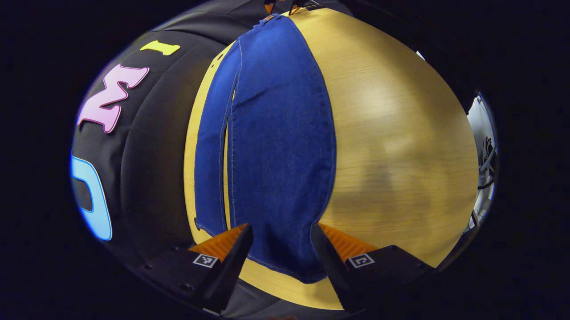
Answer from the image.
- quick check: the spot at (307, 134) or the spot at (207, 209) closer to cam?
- The spot at (307, 134).
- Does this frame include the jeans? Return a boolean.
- True
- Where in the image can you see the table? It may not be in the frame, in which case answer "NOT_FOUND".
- (392, 133)
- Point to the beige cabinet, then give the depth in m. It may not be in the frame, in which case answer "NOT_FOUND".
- NOT_FOUND
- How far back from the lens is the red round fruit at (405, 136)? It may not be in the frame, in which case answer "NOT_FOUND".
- NOT_FOUND
